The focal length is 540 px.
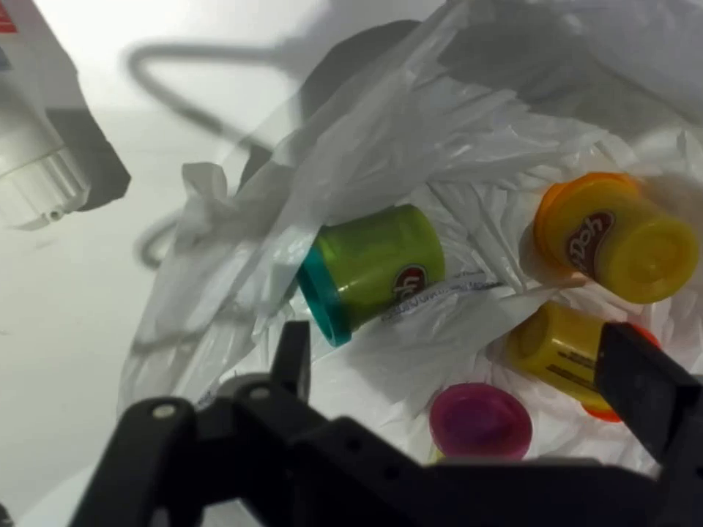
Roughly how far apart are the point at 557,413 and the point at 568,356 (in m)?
0.069

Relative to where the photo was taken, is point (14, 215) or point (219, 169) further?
point (219, 169)

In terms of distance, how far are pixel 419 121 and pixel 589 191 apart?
91mm

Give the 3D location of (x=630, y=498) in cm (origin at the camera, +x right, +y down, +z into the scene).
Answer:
(4.5, 3.8, 8.6)

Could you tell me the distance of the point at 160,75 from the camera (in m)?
0.212

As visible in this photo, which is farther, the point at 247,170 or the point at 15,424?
the point at 15,424

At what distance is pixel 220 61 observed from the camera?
0.213m

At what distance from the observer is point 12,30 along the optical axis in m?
0.188

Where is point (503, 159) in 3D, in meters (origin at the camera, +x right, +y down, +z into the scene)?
(0.064, -0.044, 0.226)

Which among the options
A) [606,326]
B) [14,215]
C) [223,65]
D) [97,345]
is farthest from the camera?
[97,345]

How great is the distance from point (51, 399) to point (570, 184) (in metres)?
0.271

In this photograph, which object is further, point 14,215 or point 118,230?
point 118,230

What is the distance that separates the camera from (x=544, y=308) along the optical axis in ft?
0.845

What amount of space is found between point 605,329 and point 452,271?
106 millimetres

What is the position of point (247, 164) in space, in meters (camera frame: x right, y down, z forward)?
(-0.045, -0.043, 0.231)

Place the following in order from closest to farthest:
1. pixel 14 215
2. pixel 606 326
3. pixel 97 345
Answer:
pixel 606 326
pixel 14 215
pixel 97 345

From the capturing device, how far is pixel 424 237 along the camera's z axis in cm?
21.3

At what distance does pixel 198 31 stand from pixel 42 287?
0.436 feet

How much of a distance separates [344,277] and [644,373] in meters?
0.104

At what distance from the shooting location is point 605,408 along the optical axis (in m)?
0.256

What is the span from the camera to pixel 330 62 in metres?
0.218

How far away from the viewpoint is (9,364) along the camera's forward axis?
25.6cm

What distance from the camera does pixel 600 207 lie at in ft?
0.750
